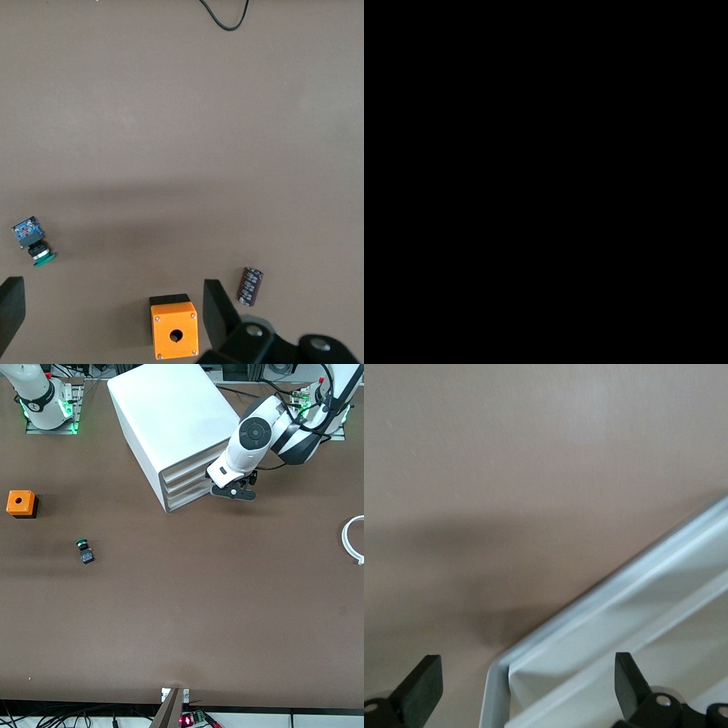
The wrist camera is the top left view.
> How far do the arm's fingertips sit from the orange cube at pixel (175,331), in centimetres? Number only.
40.8
